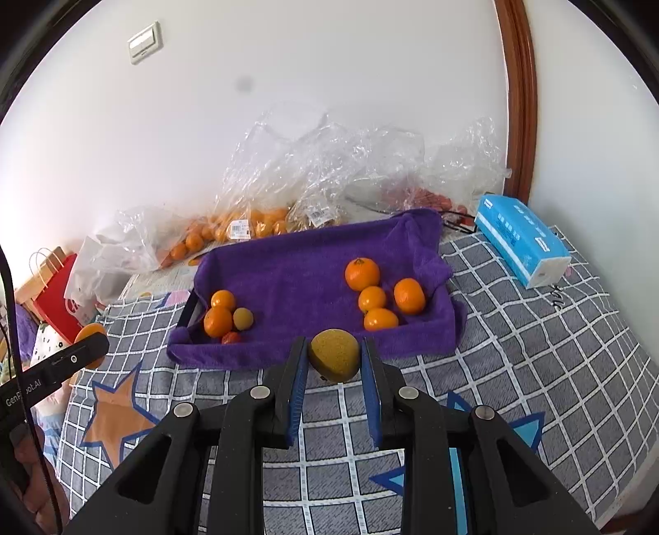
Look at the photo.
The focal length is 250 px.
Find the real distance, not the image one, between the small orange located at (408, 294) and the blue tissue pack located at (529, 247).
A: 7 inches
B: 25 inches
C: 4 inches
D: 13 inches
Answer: A: 7 inches
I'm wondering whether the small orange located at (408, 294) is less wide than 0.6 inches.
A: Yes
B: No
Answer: B: No
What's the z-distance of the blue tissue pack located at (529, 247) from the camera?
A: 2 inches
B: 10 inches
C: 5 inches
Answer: B: 10 inches
